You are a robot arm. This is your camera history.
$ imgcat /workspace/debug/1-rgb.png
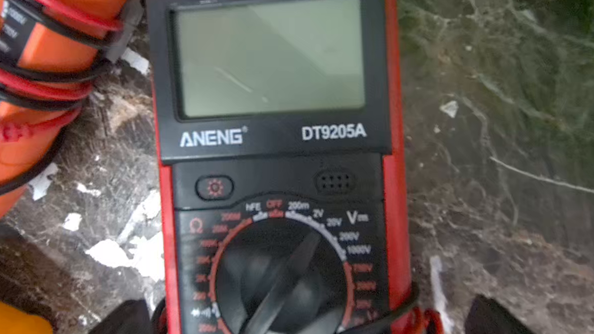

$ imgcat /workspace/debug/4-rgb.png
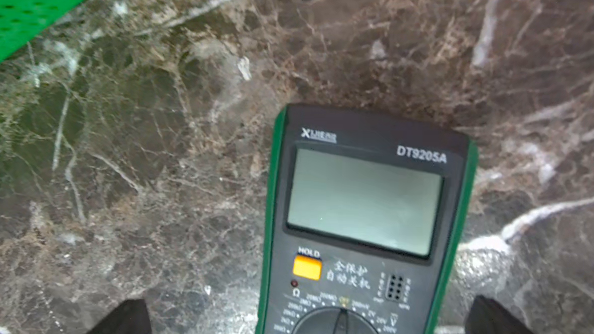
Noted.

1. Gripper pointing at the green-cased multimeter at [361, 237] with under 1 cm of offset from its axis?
Nope.
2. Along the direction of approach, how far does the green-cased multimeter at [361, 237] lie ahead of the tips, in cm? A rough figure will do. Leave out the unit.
5
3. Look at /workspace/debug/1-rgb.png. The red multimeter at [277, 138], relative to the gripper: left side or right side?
left
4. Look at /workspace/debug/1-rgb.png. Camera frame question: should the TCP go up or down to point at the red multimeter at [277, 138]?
up
